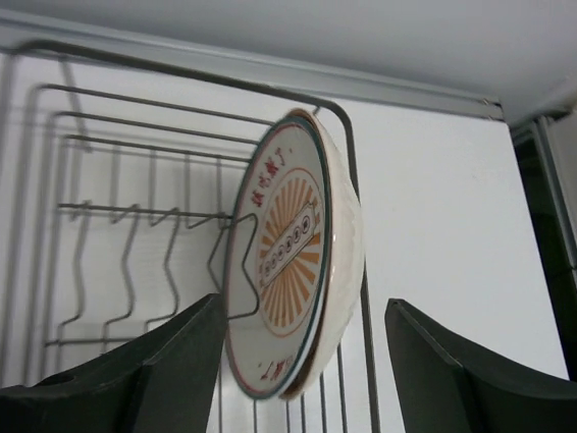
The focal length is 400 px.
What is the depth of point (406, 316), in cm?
12.2
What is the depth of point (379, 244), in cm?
47.3
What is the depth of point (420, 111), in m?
0.556
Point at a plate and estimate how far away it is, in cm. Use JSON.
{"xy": [278, 244], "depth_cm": 29.7}
